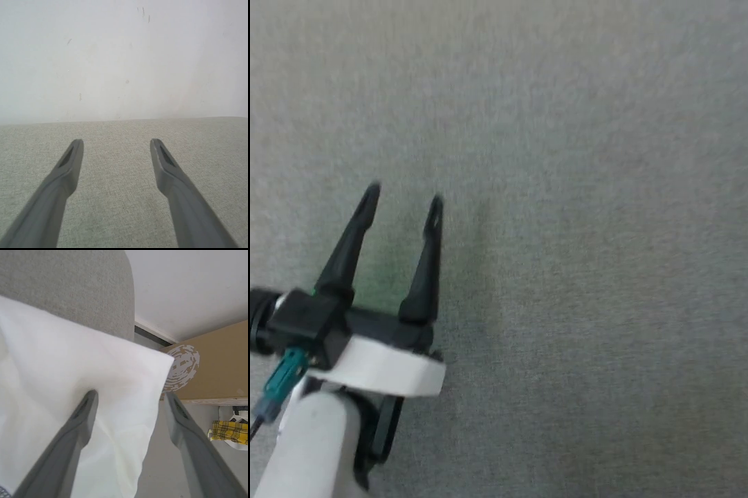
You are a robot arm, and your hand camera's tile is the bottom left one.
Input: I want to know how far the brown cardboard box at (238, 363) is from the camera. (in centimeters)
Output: 51.3 cm.
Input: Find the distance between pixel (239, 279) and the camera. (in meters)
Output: 0.449 m.
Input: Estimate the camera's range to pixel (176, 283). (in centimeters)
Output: 48.3 cm.
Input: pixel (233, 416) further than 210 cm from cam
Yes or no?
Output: No.
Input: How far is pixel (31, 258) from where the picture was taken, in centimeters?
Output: 17.2 cm.
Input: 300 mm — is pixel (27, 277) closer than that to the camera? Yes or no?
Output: Yes.
